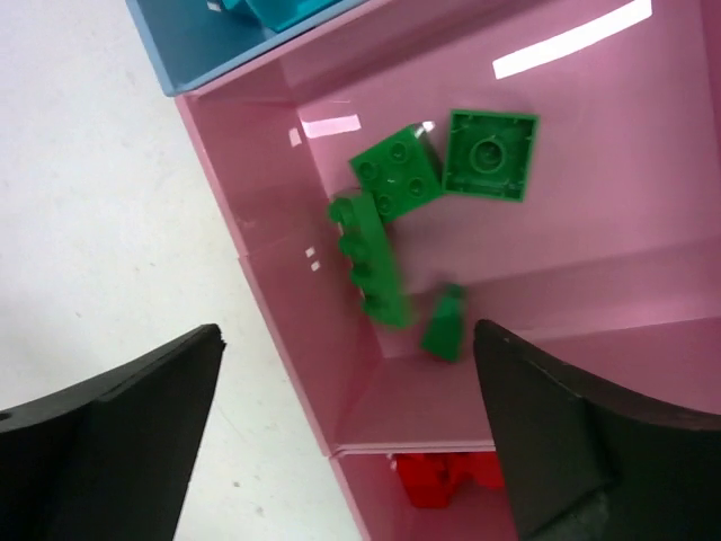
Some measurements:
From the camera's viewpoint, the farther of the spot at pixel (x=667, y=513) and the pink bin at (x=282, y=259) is the pink bin at (x=282, y=259).
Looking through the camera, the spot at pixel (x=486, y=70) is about 7.0 in away.
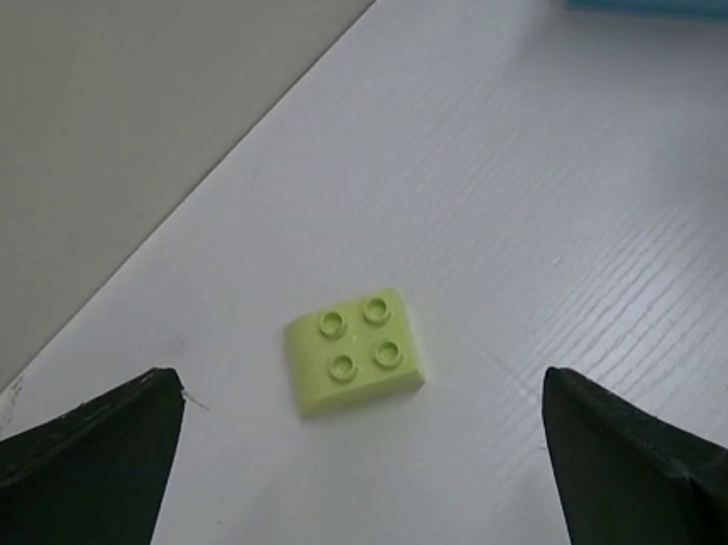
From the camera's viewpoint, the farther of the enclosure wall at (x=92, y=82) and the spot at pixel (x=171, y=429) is the enclosure wall at (x=92, y=82).
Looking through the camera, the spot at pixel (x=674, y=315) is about 8.9 in away.
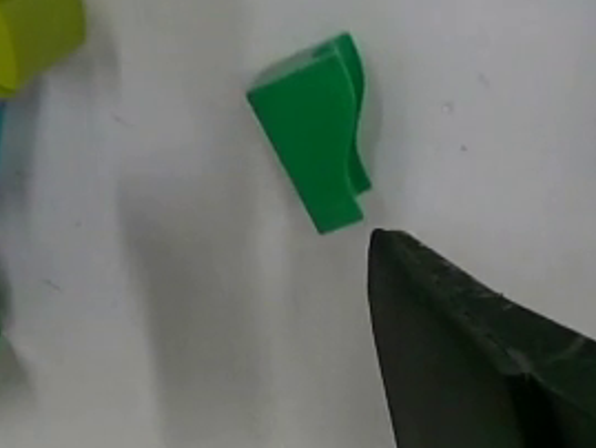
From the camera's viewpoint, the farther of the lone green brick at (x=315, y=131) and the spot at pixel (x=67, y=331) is the spot at pixel (x=67, y=331).
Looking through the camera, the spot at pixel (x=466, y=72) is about 6.5 in away.
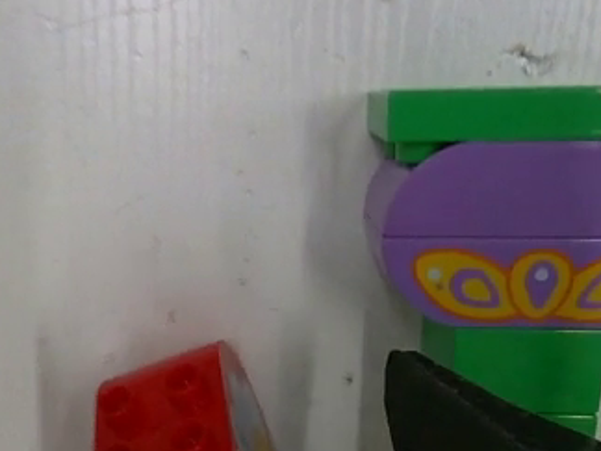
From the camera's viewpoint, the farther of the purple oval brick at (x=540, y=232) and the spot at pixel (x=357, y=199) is the spot at pixel (x=357, y=199).
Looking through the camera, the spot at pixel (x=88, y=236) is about 7.1 in away.
